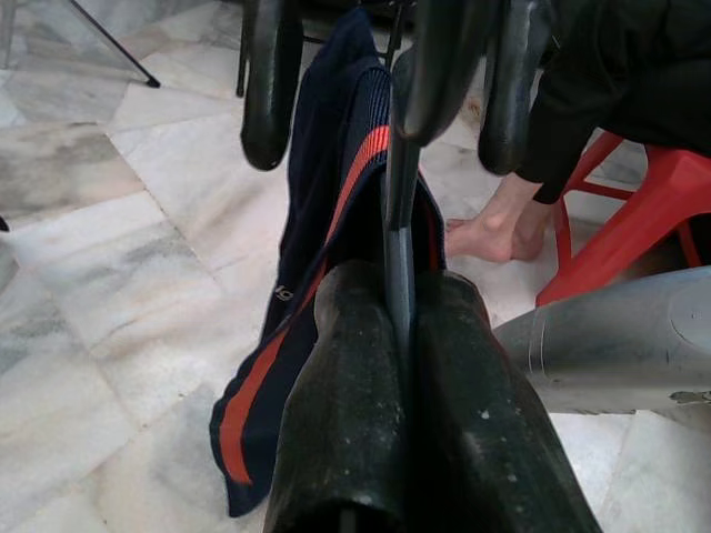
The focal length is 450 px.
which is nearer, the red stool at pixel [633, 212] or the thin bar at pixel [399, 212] the thin bar
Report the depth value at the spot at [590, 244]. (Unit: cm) 89.3 cm
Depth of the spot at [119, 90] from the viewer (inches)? 49.4 in
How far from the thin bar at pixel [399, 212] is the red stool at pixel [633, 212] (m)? 0.866 m
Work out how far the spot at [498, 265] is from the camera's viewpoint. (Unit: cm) 110.0 cm
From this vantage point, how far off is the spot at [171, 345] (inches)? 34.3 in
